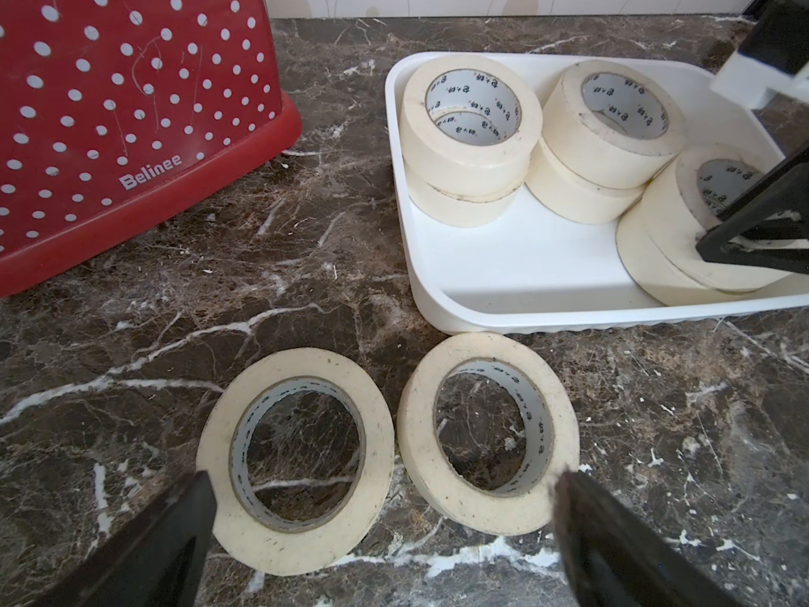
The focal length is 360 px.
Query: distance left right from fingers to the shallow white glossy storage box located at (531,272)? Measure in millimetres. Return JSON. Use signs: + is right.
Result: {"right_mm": 133}
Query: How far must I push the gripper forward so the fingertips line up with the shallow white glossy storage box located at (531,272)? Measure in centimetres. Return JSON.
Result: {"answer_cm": 23.2}
